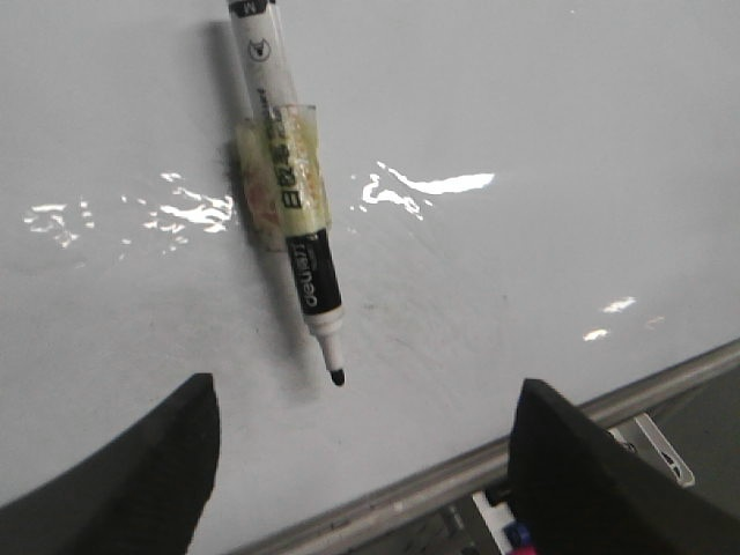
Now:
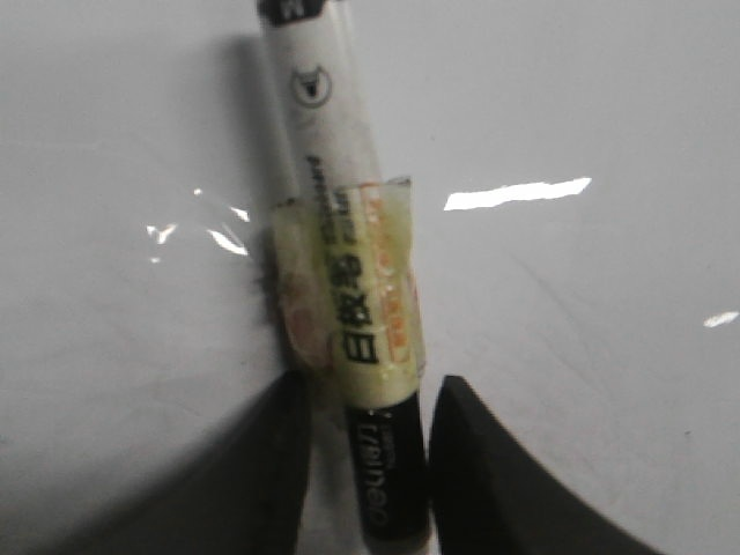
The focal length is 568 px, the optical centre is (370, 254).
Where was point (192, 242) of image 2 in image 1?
[187, 145]
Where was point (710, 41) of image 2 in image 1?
[508, 37]
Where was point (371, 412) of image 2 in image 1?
[300, 237]
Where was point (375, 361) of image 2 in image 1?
[300, 206]
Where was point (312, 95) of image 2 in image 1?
[260, 54]
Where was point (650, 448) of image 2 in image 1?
[480, 302]
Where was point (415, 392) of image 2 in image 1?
[325, 229]
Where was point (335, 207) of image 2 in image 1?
[274, 117]
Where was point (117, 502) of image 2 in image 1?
[144, 304]
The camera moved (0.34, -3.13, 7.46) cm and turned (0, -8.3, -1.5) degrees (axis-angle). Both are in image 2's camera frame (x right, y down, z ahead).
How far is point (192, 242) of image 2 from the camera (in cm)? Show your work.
Same point in image 1: (187, 145)
Lens distortion: small
Without the rotation = (187, 145) rotated by (0, 8.3, 1.5) degrees = (277, 145)
Disparity in y = 145 - 242 = -97 px
Pixels from centre = 145 - 254 = -109 px
Depth = (focal length * move down - pixels from centre * move ahead) / disparity = (568 * (-3.13) - (-109) * 7.46) / (-97) = (-1777.84 - (-813.14)) / (-97) = -964.7 / (-97) = 9.9 cm
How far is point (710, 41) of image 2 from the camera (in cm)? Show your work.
Same point in image 1: (508, 37)
Lens distortion: small
Without the rotation = (508, 37) rotated by (0, 8.3, 1.5) degrees = (605, 31)
Disparity in x = 605 - 710 = -105 px
Pixels from centre = 605 - 370 = 235 px
Depth = (focal length * move right - pixels from centre * move ahead) / disparity = (568 * 0.34 - 235 * 7.46) / (-105) = (193.12 - 1753.1) / (-105) = -1559.98 / (-105) = 14.9 cm
